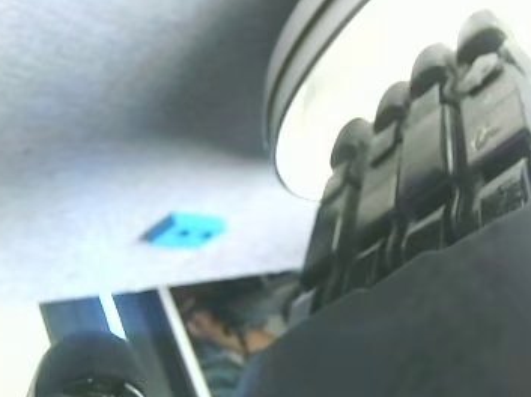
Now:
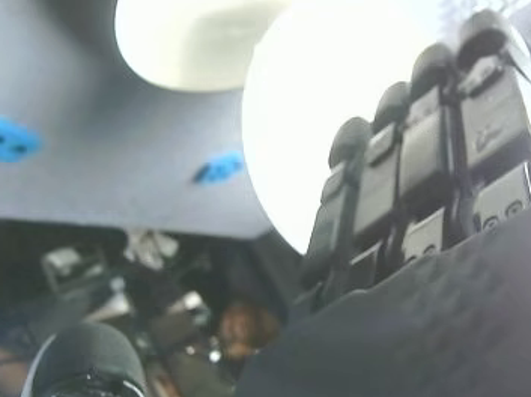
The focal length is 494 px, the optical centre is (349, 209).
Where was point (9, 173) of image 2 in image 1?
[202, 250]
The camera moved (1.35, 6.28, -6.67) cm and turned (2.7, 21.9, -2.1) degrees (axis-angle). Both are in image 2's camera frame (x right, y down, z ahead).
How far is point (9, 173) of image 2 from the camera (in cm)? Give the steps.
Same point in image 1: (202, 250)
Lens distortion: small
With the camera's turn undone = (202, 250) rotated by (-2.7, -21.9, 2.1) degrees = (-48, 275)
Parallax in y = 275 - 173 = 102 px
Pixels from centre = 275 - 209 = 66 px
Depth = (focal length × move down - pixels from centre × move ahead) / parallax = (494 × 6.28 - 66 × (-6.67)) / 102 = (3102.32 - (-440.22)) / 102 = 3542.54 / 102 = 34.7 cm
